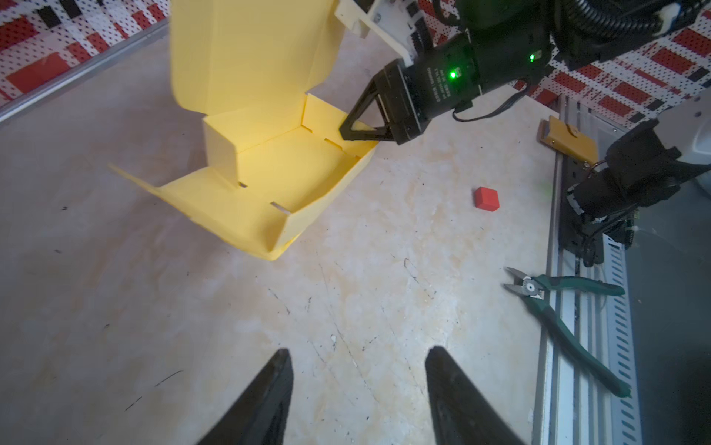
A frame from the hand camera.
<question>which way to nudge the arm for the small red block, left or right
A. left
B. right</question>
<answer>B</answer>
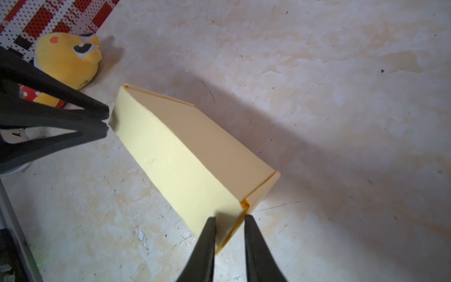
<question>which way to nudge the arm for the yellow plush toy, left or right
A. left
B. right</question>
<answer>A</answer>
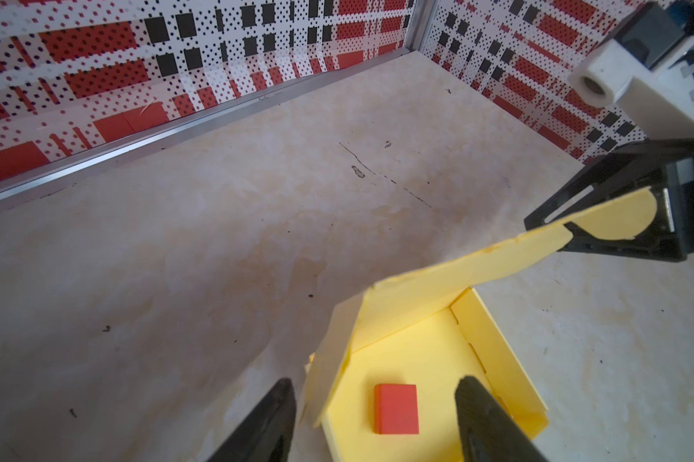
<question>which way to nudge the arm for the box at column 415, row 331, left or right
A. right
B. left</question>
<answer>A</answer>
